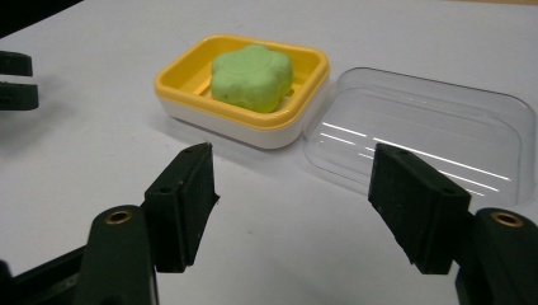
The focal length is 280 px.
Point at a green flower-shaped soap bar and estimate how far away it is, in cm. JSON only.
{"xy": [251, 76], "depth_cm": 19.3}
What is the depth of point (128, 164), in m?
0.218
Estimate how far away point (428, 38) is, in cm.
27.7
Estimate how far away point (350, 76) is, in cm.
25.1
